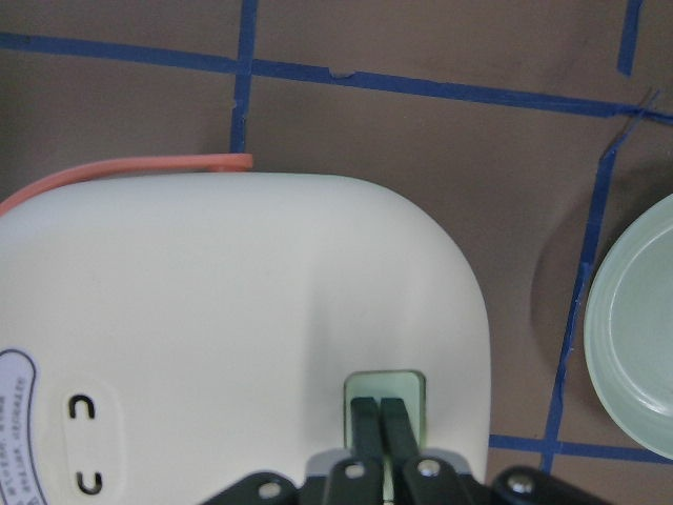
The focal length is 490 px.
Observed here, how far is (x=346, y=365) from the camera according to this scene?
15.6 centimetres

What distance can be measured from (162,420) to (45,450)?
41 millimetres

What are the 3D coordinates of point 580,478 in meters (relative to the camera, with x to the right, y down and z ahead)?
(0.180, 0.166, 0.360)

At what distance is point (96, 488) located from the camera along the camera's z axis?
0.16 meters

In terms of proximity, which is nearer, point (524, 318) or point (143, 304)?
point (143, 304)

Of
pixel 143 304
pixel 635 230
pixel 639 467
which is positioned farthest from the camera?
pixel 639 467

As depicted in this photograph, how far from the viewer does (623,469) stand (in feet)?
1.18

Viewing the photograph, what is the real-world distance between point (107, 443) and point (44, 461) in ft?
0.07

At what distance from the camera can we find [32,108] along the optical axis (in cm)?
31.7

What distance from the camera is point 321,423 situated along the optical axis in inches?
6.22

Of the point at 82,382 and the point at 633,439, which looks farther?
the point at 633,439

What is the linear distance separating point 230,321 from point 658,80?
326 mm

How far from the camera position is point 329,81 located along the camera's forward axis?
1.043 feet

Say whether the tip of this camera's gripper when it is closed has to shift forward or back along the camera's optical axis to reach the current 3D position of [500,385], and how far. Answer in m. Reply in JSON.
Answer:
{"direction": "forward", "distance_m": 0.190}

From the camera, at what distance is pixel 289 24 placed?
0.31 metres

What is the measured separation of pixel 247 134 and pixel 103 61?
102mm

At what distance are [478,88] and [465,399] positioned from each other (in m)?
0.23

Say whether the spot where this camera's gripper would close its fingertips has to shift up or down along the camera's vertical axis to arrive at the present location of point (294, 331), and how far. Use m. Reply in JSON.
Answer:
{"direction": "up", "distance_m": 0.033}

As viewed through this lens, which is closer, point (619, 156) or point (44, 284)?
point (44, 284)

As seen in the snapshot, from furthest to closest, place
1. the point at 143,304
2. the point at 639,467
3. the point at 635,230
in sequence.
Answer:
the point at 639,467, the point at 635,230, the point at 143,304

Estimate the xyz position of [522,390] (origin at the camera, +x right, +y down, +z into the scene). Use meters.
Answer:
(0.132, 0.098, 0.350)

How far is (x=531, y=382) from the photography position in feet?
1.15

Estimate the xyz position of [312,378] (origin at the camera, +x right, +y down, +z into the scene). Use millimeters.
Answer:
(-8, 40, 156)

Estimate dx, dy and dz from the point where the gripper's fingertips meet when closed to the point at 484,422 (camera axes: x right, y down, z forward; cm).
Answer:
(3.7, -0.1, 0.5)

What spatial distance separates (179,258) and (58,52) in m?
0.24

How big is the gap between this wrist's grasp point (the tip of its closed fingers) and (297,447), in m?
0.03

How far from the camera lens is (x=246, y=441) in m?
0.16
